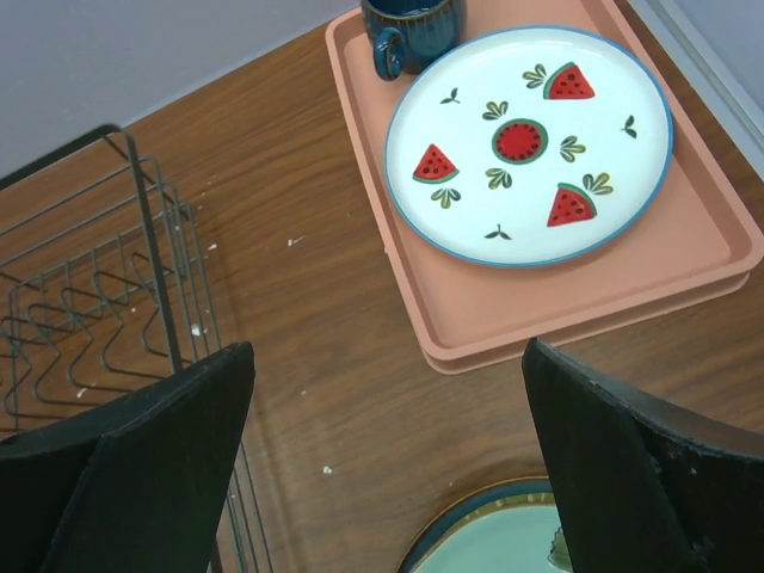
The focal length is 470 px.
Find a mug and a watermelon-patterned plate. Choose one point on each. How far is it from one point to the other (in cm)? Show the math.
Mug: at (412, 32), depth: about 36.3 cm
Watermelon-patterned plate: at (529, 146), depth: about 35.8 cm
Gap across the image: about 12.7 cm
Depth gap = 36.3 - 35.8 = 0.5 cm
Straight-line distance = sqrt(gap across the image^2 + depth gap^2) = sqrt(12.7^2 + 0.5^2) = 12.7 cm
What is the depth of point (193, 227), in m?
0.450
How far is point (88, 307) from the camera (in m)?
0.456
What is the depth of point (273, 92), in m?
0.473
